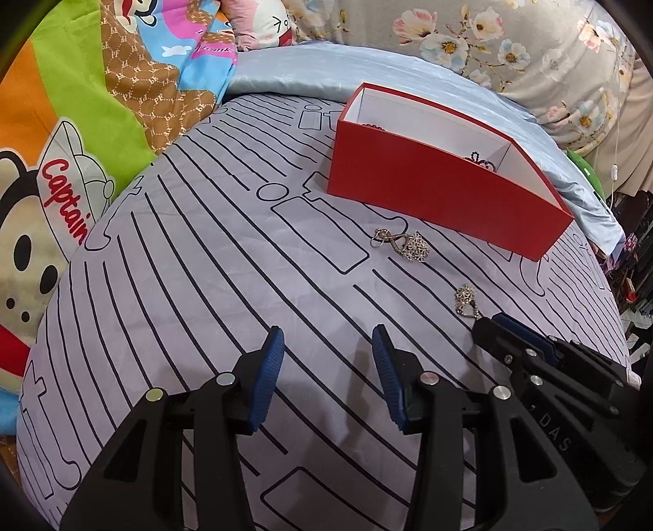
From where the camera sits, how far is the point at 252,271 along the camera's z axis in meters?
0.149

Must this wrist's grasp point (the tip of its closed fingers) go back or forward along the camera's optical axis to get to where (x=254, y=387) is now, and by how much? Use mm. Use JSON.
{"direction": "back", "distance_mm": 57}

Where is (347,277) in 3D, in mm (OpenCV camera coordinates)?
(13, 7, 156)

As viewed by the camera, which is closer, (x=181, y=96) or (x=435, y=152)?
(x=435, y=152)

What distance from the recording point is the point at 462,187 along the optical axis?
0.535 feet

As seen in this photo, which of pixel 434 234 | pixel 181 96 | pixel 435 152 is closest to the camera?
pixel 435 152

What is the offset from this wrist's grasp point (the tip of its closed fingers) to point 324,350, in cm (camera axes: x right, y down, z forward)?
(-0.1, 1.0, -0.3)

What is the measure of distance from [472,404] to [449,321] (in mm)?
89

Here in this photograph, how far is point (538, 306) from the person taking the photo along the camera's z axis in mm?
161

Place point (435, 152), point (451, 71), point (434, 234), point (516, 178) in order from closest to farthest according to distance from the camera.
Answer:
point (435, 152) < point (434, 234) < point (516, 178) < point (451, 71)

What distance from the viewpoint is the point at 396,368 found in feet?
0.276

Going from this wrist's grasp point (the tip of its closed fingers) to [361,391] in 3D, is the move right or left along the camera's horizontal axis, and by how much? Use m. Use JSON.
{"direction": "right", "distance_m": 0.018}

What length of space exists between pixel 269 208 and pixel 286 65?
0.451 meters

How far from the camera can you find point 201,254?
150 mm

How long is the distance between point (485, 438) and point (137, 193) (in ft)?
0.928

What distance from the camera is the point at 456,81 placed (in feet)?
2.359

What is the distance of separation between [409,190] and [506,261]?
4.44 inches

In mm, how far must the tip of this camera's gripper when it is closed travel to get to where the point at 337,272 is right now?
41

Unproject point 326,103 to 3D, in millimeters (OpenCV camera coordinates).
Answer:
(0, -264, 348)

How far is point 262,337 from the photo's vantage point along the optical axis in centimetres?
12.6

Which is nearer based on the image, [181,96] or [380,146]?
[380,146]

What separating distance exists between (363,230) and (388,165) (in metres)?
0.052

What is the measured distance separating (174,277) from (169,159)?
156 millimetres

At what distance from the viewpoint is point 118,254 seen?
13.8cm

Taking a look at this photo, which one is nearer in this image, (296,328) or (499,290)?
(296,328)

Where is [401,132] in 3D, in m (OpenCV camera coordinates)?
(0.103, -0.183, 0.299)

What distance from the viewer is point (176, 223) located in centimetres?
16.2
